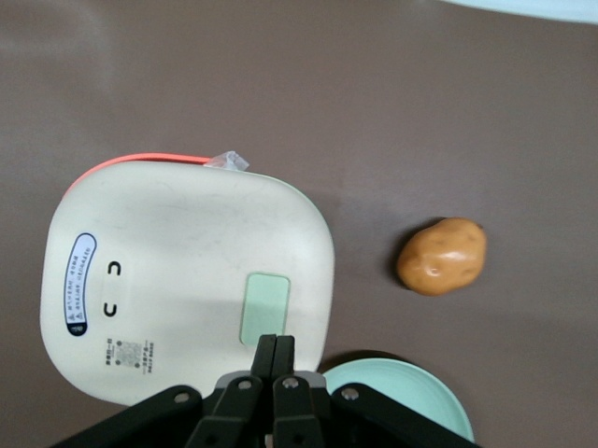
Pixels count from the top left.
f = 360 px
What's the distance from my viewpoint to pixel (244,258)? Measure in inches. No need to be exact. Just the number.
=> 8
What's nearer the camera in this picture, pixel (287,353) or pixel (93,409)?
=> pixel (287,353)
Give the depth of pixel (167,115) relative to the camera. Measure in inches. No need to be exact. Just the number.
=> 16
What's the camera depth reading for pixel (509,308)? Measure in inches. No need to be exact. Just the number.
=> 15
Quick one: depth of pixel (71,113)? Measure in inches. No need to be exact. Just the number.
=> 16
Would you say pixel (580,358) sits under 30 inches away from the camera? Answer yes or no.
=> yes
